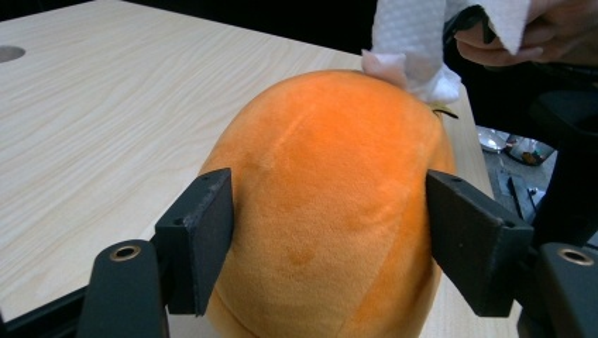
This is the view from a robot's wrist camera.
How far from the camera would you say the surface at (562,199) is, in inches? 13.9 inches
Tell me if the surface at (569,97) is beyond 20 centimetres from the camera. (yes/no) yes
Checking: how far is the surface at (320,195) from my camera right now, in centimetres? 8.5 centimetres
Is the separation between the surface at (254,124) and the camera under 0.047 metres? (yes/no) no
